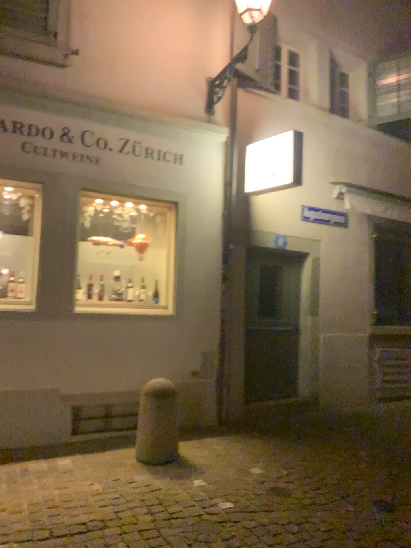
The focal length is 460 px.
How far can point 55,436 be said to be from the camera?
4434 millimetres

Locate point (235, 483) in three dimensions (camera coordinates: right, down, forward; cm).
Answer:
(24, 171, 364)

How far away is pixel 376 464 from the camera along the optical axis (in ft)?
13.7

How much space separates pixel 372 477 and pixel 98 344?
280cm

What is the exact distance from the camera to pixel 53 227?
4.55 metres

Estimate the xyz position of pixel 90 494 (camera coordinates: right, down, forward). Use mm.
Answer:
(-836, 1650, 3352)

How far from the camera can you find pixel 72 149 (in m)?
4.64

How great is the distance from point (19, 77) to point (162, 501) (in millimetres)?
3901

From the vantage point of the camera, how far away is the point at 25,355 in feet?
14.3

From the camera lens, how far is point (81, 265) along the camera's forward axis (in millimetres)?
4805

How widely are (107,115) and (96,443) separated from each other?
3317 mm

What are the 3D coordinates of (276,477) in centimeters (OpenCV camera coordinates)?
(59, 173, 380)

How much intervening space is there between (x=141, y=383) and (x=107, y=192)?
2.03 m

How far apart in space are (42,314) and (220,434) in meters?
2.22

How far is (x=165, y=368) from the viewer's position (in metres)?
4.95

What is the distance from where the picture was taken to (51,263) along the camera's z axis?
455 cm

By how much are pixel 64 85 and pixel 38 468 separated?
11.5 ft

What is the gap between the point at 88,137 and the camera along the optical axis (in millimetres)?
4719
